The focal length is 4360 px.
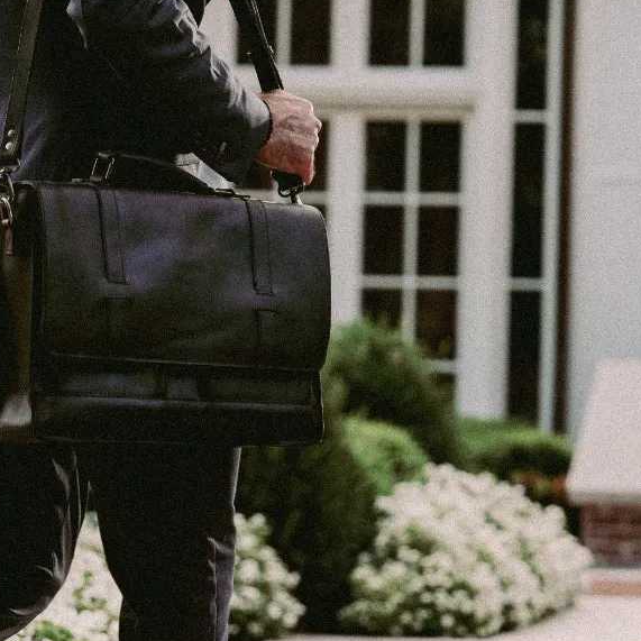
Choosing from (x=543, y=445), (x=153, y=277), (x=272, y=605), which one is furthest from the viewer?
(x=543, y=445)

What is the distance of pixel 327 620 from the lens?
17.8 metres

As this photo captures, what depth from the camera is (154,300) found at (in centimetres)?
617

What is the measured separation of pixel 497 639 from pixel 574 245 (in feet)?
46.3

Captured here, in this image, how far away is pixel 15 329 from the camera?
6142 millimetres

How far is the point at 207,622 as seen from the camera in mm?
6469

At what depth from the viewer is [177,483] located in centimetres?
634

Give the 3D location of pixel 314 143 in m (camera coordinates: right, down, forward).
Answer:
(-0.01, -0.27, 6.71)

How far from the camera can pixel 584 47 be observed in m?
31.3

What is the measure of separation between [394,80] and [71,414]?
25.6m

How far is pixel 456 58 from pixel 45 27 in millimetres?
25462

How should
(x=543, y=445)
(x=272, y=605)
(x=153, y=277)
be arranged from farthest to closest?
(x=543, y=445), (x=272, y=605), (x=153, y=277)

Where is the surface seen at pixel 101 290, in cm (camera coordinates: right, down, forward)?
(-31, -4, 608)

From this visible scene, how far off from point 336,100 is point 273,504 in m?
14.2

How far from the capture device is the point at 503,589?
17705mm

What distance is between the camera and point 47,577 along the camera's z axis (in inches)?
251

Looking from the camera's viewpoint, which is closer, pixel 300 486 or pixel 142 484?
pixel 142 484

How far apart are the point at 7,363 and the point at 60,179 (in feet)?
1.23

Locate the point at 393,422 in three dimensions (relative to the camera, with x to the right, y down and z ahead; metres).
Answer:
(0.37, 0.52, 22.19)

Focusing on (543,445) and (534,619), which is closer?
(534,619)

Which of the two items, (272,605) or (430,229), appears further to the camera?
(430,229)

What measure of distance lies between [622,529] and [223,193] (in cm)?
1895

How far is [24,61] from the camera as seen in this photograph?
6.23 meters
